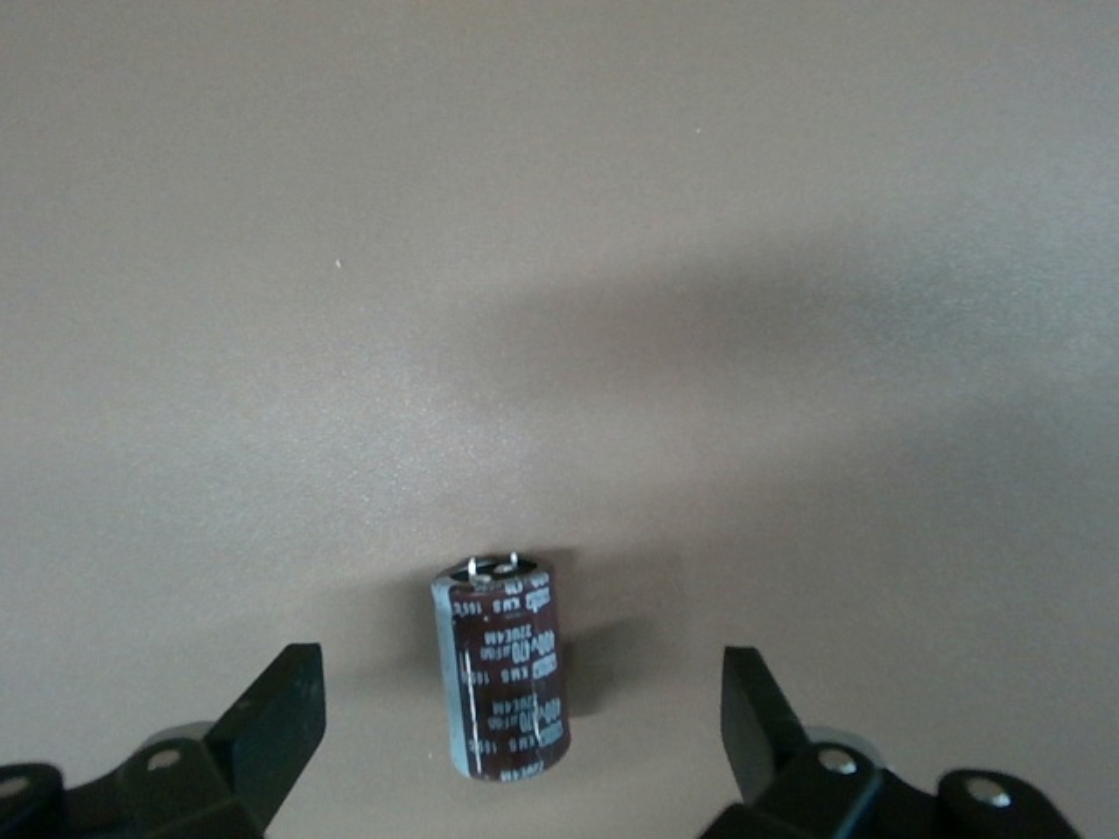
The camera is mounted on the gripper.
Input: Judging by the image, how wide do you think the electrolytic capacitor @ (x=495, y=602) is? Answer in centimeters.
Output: Something like 2.8 cm.
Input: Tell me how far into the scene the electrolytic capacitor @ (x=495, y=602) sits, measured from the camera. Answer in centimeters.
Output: It's roughly 15.5 cm from the lens.
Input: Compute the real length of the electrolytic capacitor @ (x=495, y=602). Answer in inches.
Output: My estimate is 2.1 in.
